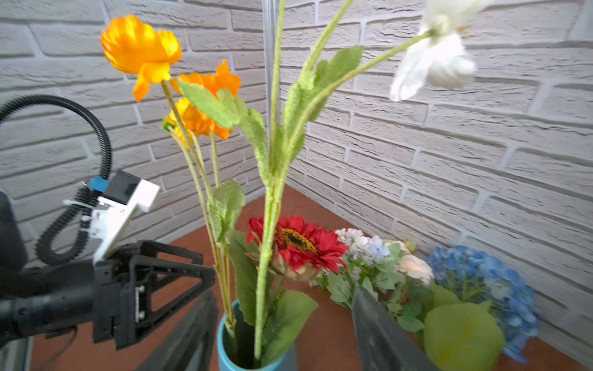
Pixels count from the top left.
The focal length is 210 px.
the big leaf at pixel (464, 339) alignment move from the gripper's centerline - right by 270 mm and down by 252 mm
gripper advance needed to reach the big leaf at pixel (464, 339) - 123 mm
